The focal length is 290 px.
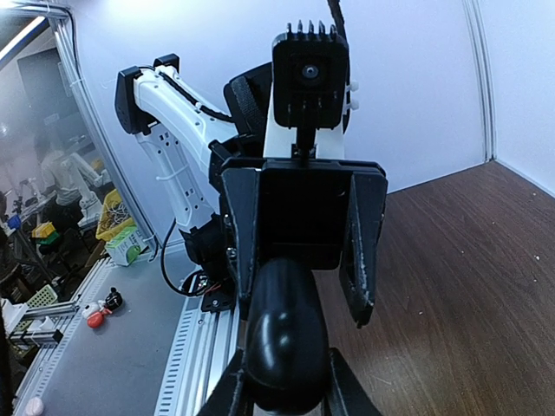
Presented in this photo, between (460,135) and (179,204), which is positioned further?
(460,135)

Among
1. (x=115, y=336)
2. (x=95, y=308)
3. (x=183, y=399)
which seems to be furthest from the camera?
(x=95, y=308)

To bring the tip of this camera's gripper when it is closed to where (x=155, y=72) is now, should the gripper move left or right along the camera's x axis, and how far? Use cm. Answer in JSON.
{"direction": "left", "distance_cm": 17.3}

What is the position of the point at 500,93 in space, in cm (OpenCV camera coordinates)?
(57.4, -29.6, 58.2)

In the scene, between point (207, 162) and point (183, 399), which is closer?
point (207, 162)

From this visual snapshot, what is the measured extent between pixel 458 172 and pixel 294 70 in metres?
0.716

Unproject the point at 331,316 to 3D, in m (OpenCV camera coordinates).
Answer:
(0.078, 0.173, 0.435)

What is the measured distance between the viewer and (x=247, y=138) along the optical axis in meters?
0.264

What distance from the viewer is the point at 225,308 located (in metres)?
0.513

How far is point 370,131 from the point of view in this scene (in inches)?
27.22

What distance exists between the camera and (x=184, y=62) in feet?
1.951

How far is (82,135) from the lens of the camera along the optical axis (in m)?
0.689

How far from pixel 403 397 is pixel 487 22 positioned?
2.684 feet

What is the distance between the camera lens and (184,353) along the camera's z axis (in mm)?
446

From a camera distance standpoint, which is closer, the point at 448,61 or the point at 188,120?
the point at 188,120

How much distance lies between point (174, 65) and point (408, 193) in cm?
57.2

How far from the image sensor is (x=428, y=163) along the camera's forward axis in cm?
73.6

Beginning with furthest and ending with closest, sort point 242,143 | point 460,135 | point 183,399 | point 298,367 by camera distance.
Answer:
1. point 460,135
2. point 183,399
3. point 242,143
4. point 298,367

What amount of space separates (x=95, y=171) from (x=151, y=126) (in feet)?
3.184

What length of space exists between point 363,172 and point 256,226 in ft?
0.224

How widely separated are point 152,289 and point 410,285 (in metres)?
0.565

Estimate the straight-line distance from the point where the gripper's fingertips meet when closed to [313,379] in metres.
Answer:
0.023

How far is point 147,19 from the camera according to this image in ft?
1.758

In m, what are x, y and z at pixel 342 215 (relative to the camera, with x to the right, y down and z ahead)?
(0.035, 0.005, 0.170)

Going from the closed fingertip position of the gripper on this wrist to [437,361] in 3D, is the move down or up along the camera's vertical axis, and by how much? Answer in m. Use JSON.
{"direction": "down", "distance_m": 0.144}

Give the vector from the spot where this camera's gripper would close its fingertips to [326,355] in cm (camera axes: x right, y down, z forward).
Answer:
(1.2, -1.0, -1.4)

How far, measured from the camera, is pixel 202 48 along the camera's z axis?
1.909 feet
